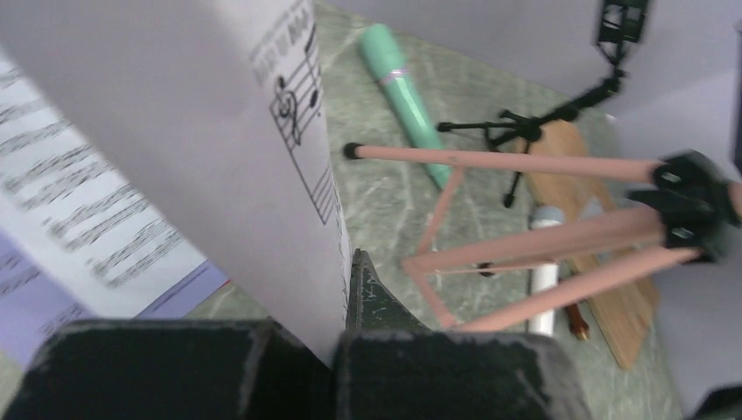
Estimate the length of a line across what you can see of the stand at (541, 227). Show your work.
Actual size ≈ 11.0 cm
Edges: (539, 312), (543, 156)
Apparent size = √((543 - 539)² + (312 - 156)²) = 156 px
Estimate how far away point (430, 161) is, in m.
0.35
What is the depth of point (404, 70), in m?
0.48
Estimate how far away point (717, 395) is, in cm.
38.8
